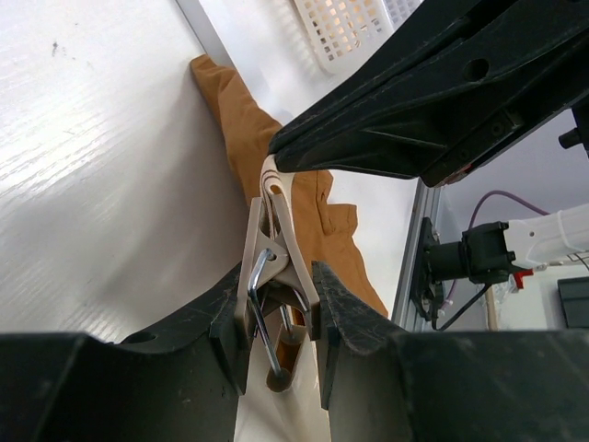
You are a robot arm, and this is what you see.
What depth does the camera see the surface at <340, 110> at?
Roughly 5.4 inches from the viewpoint.

Now determine: the surface at <495, 383> or the surface at <84, 186>, which is farther from the camera?
The surface at <84, 186> is the more distant one.

Check whether the surface at <86, 27> lies at a greater depth than the surface at <53, 258>.
Yes.

The surface at <495, 383> to the surface at <53, 258>, how far?
It's about 7.7 inches.

Camera distance of the surface at <337, 263>?
Looks like 14.7 inches.

distance from camera to the surface at <51, 259>?
Depth: 6.8 inches.

